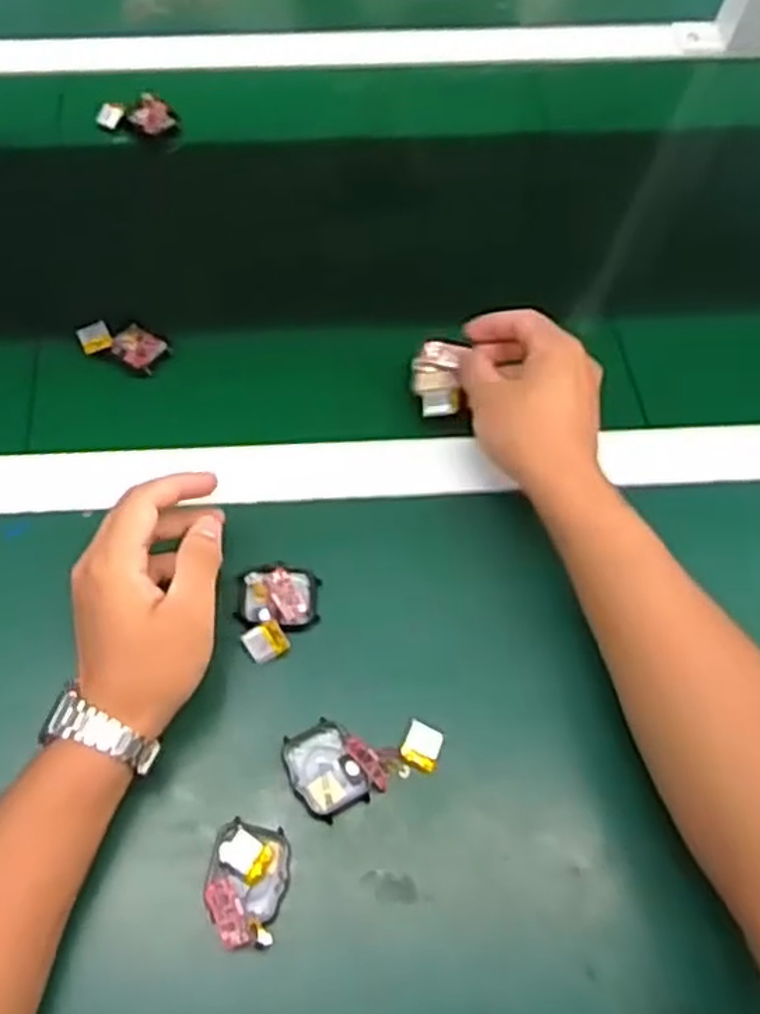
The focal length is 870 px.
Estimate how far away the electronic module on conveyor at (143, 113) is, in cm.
72.0
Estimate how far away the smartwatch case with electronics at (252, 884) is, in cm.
43.6
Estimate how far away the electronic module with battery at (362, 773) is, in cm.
47.0
